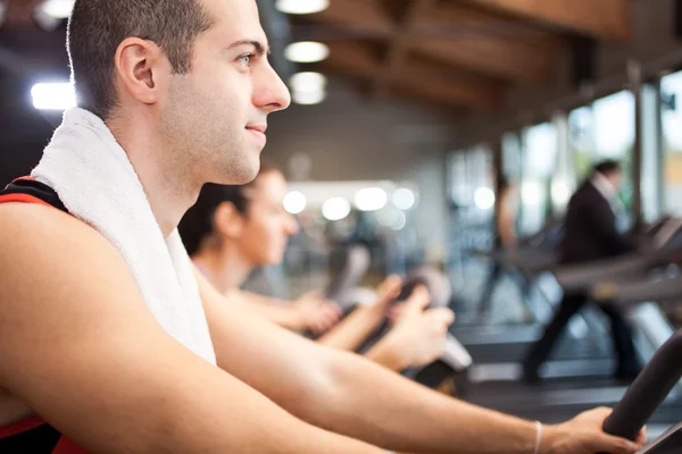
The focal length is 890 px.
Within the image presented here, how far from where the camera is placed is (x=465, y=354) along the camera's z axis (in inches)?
89.8

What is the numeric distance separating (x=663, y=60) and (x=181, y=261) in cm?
651

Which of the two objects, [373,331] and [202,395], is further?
[373,331]

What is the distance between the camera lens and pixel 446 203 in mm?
16906

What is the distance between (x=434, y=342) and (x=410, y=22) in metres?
8.40

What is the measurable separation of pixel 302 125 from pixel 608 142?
9543 mm

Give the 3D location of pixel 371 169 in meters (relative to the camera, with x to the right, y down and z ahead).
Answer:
(0.57, -1.08, 16.72)

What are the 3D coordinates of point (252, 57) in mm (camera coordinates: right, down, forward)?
(-105, -203, 1057)

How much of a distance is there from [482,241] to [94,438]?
11.2 metres

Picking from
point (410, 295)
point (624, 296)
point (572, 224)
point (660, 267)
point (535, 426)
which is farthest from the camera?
point (572, 224)

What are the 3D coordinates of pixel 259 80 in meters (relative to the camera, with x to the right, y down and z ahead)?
(-0.10, -0.18, 1.05)

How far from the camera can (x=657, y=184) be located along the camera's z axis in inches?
281

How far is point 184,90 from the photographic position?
3.30 feet

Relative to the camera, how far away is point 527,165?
435 inches

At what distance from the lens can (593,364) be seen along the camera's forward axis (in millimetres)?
7117

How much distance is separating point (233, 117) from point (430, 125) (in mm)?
16423

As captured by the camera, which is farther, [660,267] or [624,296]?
[660,267]

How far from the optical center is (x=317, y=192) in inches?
632

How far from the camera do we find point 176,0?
0.99 meters

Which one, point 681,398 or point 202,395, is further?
point 681,398

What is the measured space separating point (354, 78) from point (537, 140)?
6435mm

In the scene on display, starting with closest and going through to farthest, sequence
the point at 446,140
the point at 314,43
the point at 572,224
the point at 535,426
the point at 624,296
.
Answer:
1. the point at 535,426
2. the point at 624,296
3. the point at 572,224
4. the point at 314,43
5. the point at 446,140

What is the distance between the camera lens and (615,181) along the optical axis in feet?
20.8
